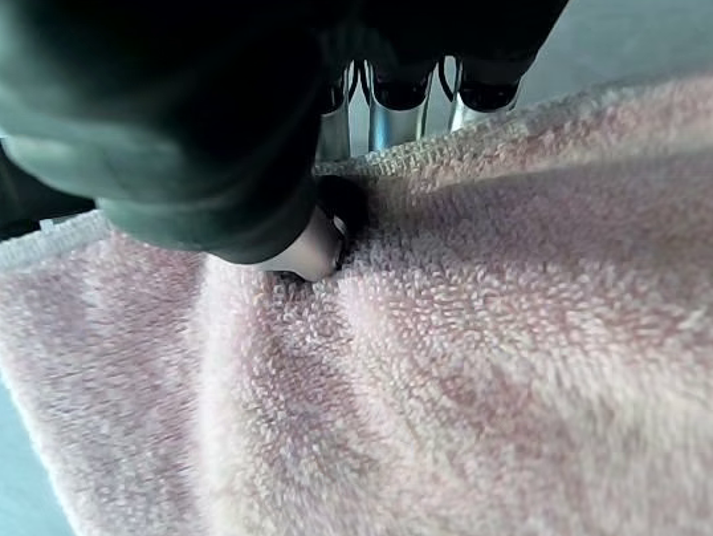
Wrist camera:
pixel [667, 51] camera range:
0.149 m
pixel [129, 376] camera range:
0.104 m
pixel [11, 106] camera range:
0.046 m
